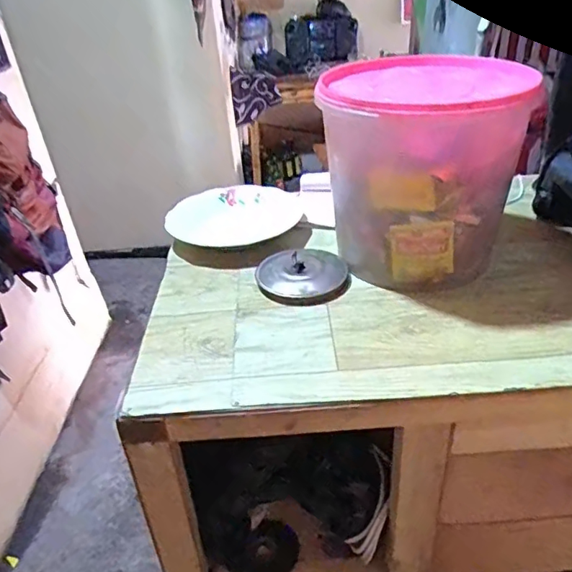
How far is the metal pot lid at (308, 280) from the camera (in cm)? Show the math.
Edge pixels: (254, 277), (350, 277)
Real size ≈ 12.6 cm
Apparent size = 350 − 254 = 96 px
Focal length ≈ 530 px
Depth = focal length × real size / apparent size = 530 × 12.6 / 96 = 69.6 cm
